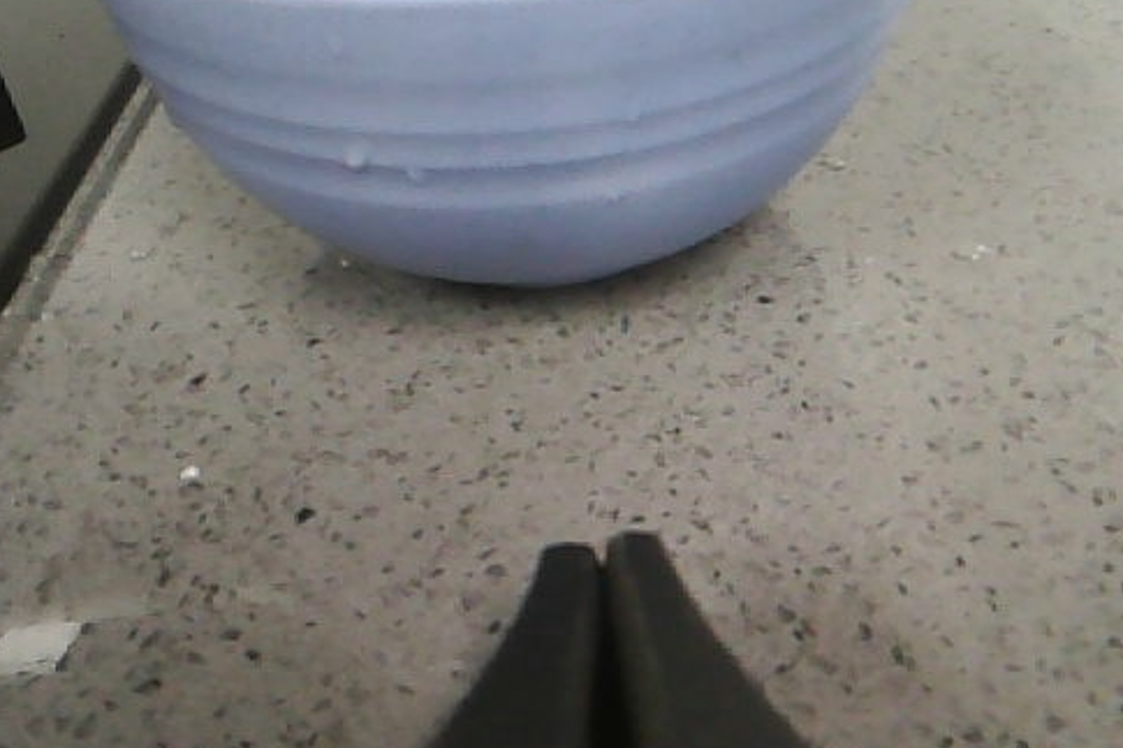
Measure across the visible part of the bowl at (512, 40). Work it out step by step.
Physical size: about 11.8 cm
Edges: (121, 34), (885, 34)
Size in pixels = 885 - 121 = 764 px
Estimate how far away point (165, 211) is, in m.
0.248
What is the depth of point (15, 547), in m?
0.172
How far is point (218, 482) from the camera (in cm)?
18.1
